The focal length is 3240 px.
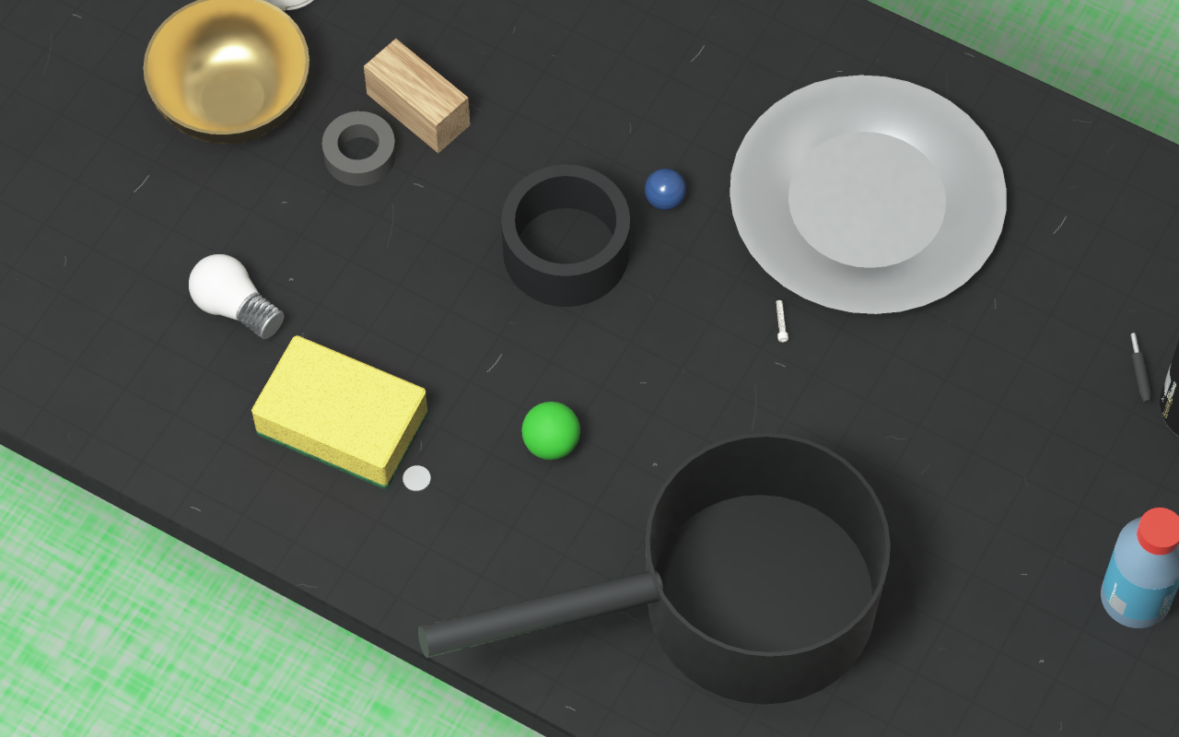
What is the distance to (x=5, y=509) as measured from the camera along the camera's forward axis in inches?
119.89

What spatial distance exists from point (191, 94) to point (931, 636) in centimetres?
71.8

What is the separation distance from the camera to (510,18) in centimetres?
255.9

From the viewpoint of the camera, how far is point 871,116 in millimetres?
2507

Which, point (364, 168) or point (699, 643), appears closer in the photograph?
point (699, 643)

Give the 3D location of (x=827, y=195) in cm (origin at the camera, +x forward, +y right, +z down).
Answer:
(247.9, 18.2, -13.2)

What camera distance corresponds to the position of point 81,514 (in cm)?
304.3

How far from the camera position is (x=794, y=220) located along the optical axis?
2.469 metres

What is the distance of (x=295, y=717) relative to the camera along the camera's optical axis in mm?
2948

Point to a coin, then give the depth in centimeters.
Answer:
[416,478], 237.2 centimeters

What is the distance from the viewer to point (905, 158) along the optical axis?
8.182 feet

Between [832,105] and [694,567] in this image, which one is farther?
[832,105]

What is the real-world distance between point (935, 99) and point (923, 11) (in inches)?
31.93

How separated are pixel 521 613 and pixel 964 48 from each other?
25.17 inches

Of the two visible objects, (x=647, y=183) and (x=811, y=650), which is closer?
(x=811, y=650)

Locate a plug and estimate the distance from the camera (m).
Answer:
[1140,371], 2.403 m

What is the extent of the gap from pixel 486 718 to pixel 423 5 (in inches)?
28.24

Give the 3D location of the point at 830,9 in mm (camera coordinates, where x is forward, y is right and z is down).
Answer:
(2562, 191, -284)

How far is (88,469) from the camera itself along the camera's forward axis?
237.8cm
